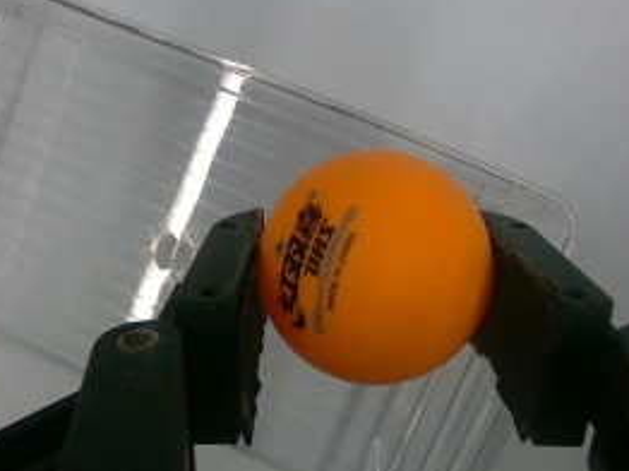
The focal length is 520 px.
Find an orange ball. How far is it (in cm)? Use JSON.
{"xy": [375, 246], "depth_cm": 7.4}
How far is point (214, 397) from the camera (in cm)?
7.5
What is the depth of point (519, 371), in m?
0.08
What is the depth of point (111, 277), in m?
0.25
